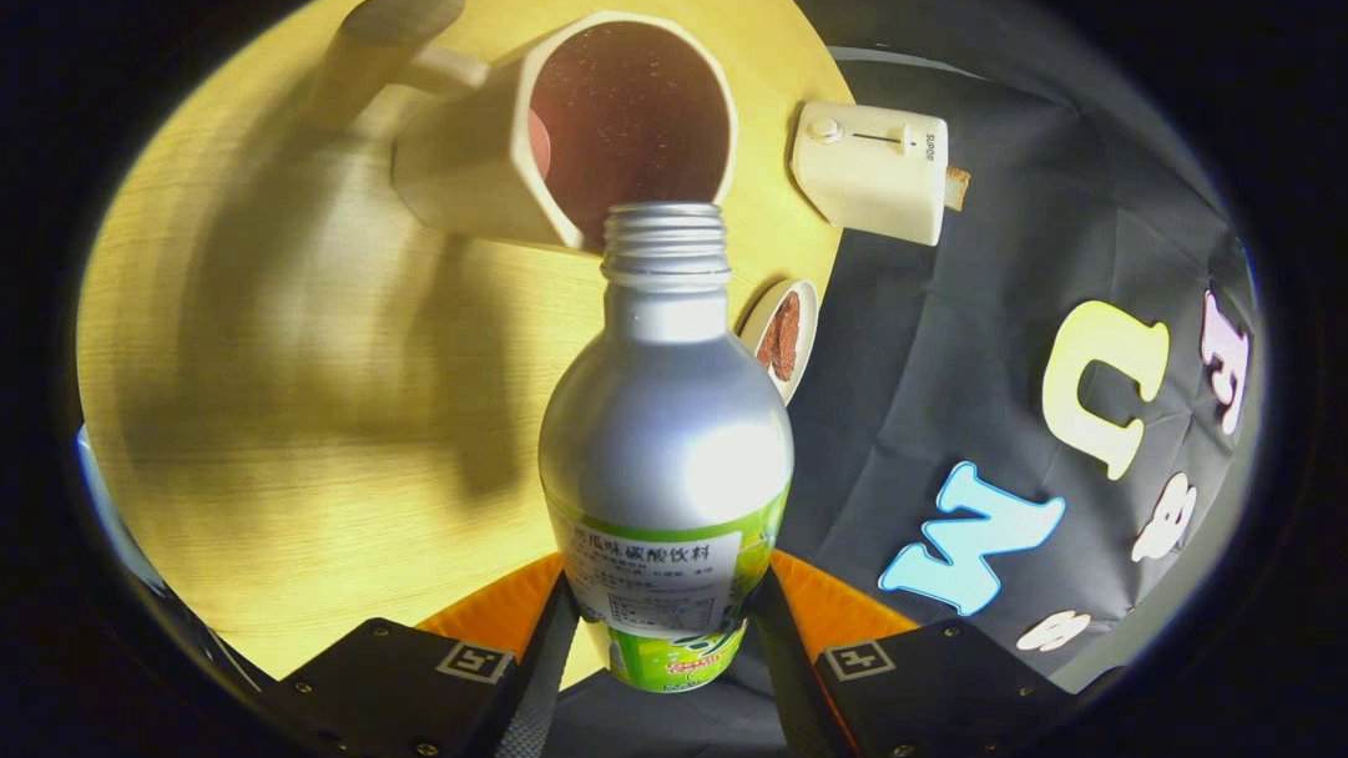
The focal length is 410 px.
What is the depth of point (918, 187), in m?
0.306
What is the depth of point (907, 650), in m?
0.063
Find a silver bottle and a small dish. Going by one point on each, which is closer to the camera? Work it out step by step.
Silver bottle: at (665, 428), depth ≈ 8.0 cm
Small dish: at (753, 331), depth ≈ 39.8 cm
Compare the depths: 8.0 < 39.8
Answer: silver bottle
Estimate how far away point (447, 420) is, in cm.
19.3
